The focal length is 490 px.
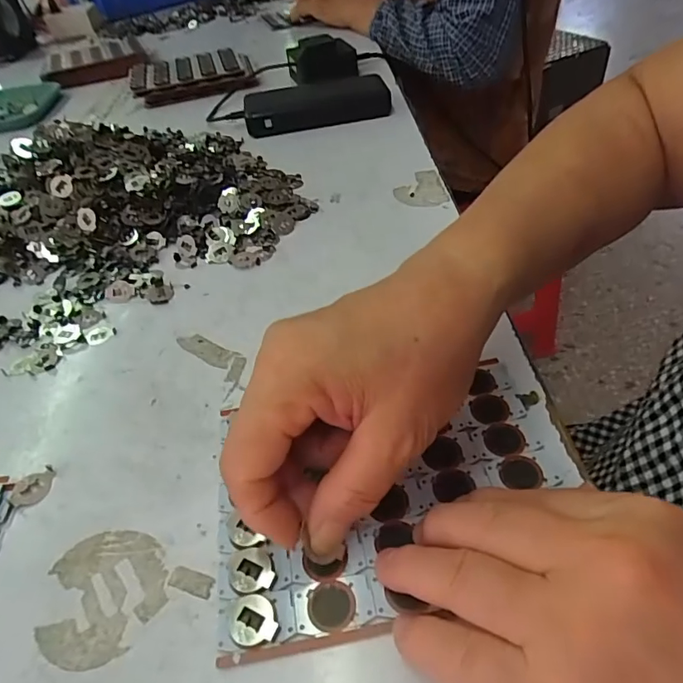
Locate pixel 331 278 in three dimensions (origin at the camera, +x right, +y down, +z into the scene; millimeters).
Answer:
(-7, -43, 341)

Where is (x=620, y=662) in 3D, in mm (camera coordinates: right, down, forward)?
(65, 74, 114)

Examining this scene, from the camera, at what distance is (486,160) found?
0.858m

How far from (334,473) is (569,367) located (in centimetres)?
120.6

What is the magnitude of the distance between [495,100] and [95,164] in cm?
63.3

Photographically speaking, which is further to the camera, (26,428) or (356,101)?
(356,101)

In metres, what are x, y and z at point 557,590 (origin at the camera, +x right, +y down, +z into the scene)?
(0.057, 0.066, 0.130)

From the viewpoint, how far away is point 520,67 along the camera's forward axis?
0.751m

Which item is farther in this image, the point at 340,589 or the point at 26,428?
the point at 26,428

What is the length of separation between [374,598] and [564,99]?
214.1cm

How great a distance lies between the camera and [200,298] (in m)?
0.335

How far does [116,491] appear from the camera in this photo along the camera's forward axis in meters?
0.235

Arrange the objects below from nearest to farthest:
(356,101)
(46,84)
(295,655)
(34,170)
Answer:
(295,655), (34,170), (356,101), (46,84)

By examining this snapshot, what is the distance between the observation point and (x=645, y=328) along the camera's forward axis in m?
1.271

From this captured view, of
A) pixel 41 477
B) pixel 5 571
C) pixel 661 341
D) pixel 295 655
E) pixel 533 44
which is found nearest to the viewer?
pixel 295 655

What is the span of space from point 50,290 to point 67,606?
0.228 meters

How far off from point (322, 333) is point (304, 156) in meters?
0.414

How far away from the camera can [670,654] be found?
0.112m

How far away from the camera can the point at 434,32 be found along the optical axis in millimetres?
636

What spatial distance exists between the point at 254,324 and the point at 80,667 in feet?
0.618

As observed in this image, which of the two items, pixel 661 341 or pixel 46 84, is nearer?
pixel 46 84

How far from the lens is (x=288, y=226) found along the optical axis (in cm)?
38.1

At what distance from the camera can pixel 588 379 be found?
1210 millimetres
